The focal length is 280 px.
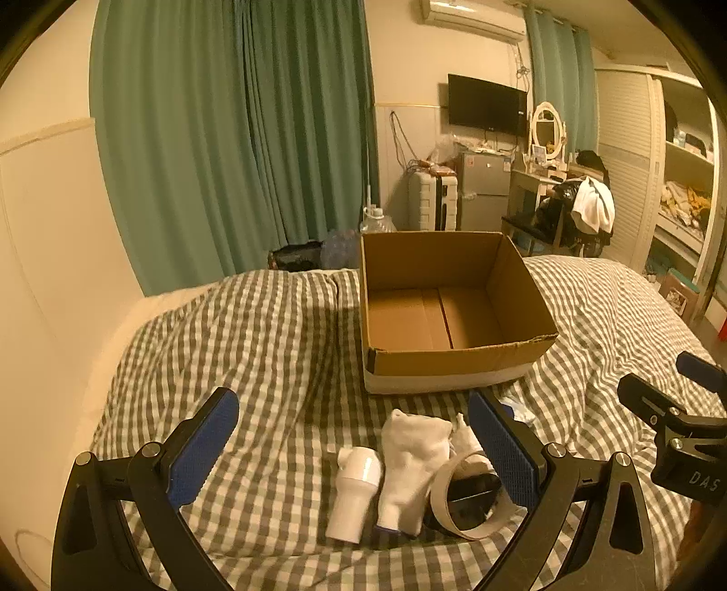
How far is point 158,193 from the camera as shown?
0.78 meters

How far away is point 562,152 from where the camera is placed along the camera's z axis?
171.7 cm

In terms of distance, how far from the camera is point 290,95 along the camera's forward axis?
5.021 ft

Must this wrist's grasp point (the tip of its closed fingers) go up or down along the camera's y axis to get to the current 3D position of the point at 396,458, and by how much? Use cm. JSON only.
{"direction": "down", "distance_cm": 11.1}

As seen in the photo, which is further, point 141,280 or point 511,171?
point 511,171

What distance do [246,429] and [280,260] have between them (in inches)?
73.99

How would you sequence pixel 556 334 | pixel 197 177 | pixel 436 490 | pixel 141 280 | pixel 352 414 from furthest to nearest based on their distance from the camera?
pixel 197 177
pixel 141 280
pixel 352 414
pixel 556 334
pixel 436 490

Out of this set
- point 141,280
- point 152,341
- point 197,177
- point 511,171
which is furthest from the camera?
point 511,171

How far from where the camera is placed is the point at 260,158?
1732 millimetres

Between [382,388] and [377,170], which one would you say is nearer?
[382,388]

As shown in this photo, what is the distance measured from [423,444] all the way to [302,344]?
208 mm

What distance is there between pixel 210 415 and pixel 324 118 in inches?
83.27

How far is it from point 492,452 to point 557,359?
0.35 m

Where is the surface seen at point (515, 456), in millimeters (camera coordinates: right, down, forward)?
(49, 45, 66)

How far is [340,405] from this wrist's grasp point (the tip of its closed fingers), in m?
0.22

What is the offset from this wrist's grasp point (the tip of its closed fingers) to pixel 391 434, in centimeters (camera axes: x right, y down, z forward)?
(3.6, 9.4, 13.3)

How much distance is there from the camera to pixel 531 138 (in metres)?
1.70

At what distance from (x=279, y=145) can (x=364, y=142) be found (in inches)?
25.13

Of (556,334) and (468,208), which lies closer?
(556,334)

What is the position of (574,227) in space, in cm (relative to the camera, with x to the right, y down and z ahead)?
(115.5, -43.2, 109.6)

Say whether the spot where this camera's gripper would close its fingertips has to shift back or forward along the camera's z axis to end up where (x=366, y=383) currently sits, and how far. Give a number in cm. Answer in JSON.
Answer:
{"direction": "forward", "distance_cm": 16.9}

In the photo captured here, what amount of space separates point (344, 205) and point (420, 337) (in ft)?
6.37

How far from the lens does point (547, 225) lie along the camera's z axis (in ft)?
4.46

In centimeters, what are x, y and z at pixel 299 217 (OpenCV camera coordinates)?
(-46.1, -73.8, 213.9)

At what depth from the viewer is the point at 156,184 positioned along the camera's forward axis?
761 millimetres

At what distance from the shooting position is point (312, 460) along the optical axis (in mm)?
271

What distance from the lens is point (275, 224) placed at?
6.891 ft
